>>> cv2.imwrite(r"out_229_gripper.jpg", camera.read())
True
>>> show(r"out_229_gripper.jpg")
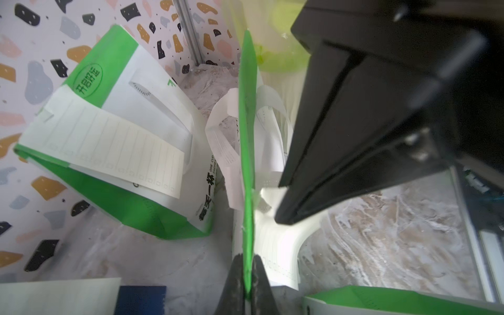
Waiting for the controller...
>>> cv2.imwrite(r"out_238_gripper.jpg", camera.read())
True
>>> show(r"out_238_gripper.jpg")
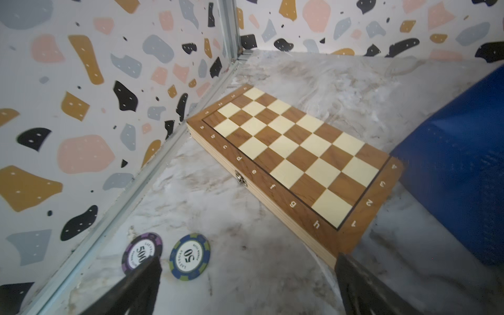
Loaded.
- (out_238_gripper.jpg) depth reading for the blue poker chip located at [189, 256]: 0.173m.
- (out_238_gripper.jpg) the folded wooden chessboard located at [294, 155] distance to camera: 0.194m.
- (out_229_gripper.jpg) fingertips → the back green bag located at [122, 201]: 0.193m.
